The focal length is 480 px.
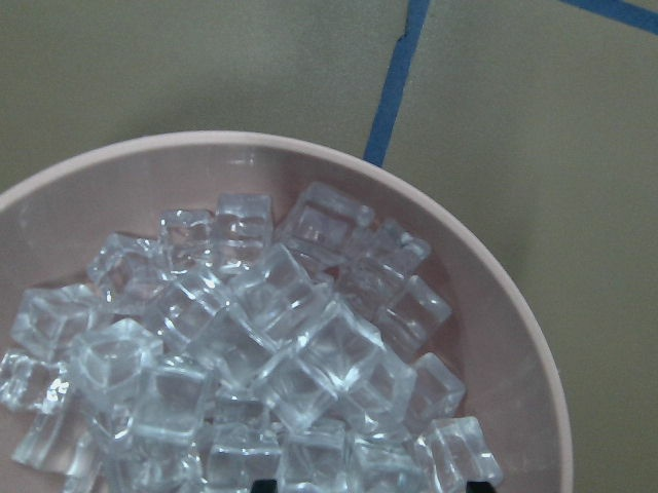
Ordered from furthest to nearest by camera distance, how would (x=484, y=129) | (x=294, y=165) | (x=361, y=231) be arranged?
(x=484, y=129)
(x=361, y=231)
(x=294, y=165)

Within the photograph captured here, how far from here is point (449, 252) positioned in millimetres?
147

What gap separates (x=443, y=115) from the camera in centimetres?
22.7

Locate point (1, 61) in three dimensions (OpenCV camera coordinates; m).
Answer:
(-0.147, -0.082, 0.211)

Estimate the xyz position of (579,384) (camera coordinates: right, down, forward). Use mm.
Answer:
(125, 70, 238)

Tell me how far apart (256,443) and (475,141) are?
165 millimetres

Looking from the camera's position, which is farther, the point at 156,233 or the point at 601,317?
the point at 601,317

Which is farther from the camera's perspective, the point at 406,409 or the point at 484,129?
the point at 484,129

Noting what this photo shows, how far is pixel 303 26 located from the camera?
22.0 cm

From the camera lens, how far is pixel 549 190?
9.14 inches

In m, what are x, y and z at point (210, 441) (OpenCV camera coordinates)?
(-0.042, 0.070, 0.168)

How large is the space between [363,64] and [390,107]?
2.4cm

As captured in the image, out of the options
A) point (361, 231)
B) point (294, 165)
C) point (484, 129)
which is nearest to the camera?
point (294, 165)

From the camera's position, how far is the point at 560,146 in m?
0.232

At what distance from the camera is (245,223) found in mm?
174

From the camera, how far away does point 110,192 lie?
0.146m

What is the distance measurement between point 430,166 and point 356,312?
0.091 meters

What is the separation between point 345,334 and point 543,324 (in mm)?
122

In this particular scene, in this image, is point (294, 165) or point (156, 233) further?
point (156, 233)

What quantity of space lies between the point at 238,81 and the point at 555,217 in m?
0.166

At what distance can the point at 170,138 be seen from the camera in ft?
0.411

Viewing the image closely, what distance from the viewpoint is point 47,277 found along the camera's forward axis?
0.544ft

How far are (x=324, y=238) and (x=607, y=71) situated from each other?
0.568 ft
